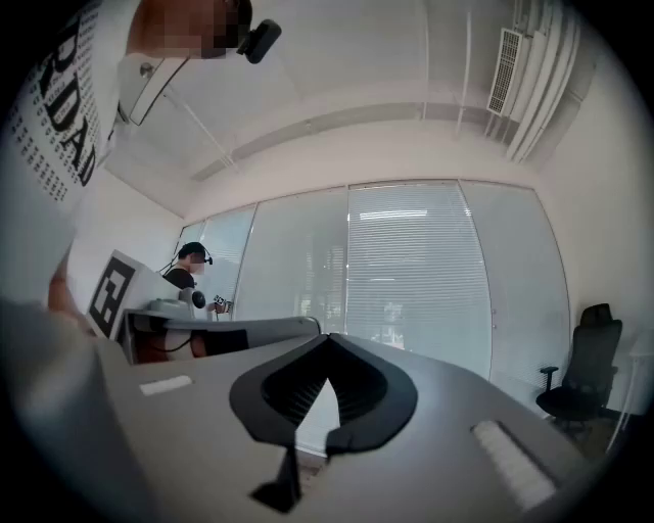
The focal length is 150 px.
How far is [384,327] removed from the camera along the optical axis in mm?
1051

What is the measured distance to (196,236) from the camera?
2098mm

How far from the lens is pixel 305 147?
1927 millimetres

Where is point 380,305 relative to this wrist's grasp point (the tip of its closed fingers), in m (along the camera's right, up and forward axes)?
(0.405, -0.307, 0.998)

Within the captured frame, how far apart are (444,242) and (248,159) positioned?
10.194ft

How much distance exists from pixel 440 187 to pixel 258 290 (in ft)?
6.813

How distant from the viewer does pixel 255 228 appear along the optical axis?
170.8 centimetres

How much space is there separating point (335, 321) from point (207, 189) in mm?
3336

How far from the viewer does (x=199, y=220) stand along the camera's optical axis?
219.6 cm

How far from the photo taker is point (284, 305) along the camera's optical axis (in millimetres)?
1326

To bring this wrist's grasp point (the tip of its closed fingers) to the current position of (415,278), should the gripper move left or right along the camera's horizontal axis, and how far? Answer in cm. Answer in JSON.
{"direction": "right", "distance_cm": 67.7}

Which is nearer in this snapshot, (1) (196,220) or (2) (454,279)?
(2) (454,279)

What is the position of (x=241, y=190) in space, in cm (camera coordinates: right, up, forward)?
(-129.4, 101.9, 203.0)

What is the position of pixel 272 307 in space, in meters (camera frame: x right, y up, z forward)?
(-0.517, -0.462, 1.351)

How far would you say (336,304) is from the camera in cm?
120.4

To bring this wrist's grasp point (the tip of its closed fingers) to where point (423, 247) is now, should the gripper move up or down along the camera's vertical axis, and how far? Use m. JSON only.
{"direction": "up", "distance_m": 0.139}

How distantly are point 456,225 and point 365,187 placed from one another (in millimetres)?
921

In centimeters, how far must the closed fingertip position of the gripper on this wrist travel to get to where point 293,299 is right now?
128.5

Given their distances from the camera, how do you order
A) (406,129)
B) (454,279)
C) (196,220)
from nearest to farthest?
(454,279), (406,129), (196,220)

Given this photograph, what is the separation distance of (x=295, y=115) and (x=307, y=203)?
54.30 inches

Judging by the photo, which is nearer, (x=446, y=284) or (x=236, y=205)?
(x=446, y=284)

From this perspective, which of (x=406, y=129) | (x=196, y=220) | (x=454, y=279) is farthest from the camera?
(x=196, y=220)

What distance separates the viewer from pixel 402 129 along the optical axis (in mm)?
1578

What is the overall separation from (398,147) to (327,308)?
1926 mm

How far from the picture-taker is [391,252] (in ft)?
3.924

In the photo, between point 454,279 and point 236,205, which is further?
point 236,205

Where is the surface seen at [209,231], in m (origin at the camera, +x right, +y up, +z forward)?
(-1.804, 0.413, 2.007)
